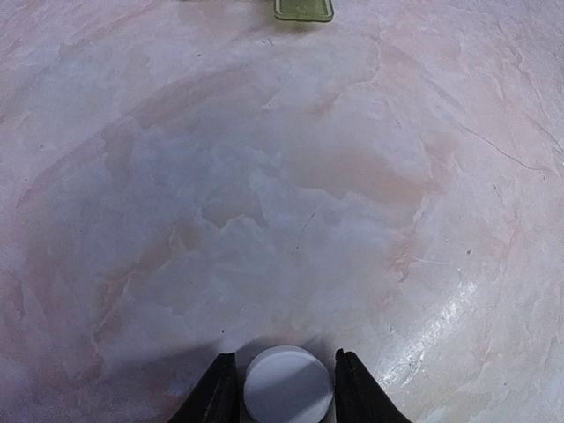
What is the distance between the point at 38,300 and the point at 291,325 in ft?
0.337

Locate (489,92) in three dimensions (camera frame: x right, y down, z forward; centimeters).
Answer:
(12.5, -7.2, 15.0)

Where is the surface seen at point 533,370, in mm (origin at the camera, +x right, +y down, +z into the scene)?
(120, 76, 101)

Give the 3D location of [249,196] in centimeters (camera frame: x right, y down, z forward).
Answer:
(-1.2, -0.6, 11.7)

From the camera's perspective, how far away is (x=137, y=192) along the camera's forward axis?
114 mm

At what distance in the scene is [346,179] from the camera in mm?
122

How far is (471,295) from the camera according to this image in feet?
0.364

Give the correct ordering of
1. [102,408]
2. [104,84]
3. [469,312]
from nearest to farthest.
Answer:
[102,408] → [469,312] → [104,84]

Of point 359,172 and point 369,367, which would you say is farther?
point 359,172

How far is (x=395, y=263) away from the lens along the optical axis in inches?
4.45

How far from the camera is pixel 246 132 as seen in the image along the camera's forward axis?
0.126m

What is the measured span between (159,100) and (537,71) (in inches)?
10.40

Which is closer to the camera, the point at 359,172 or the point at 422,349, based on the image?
the point at 422,349

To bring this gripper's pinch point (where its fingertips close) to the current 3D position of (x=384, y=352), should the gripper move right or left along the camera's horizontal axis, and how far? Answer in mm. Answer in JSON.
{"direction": "right", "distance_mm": 36}

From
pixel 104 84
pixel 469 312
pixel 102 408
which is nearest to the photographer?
pixel 102 408

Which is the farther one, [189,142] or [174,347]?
[189,142]

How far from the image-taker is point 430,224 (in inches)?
4.70

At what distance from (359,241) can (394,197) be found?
0.081ft

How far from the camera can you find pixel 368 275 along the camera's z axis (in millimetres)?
111

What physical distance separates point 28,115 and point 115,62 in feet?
0.184

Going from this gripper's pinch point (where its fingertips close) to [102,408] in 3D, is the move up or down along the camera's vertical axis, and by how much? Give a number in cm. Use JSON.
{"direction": "down", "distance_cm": 2.3}

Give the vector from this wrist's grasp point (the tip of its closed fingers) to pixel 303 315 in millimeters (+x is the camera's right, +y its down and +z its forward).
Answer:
(6, -15, 11)

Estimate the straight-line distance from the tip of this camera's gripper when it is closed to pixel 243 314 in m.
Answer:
0.023

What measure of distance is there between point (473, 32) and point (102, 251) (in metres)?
0.262

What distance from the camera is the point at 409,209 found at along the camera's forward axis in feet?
0.395

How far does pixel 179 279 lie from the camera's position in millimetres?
105

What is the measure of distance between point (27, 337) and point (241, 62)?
0.158 metres
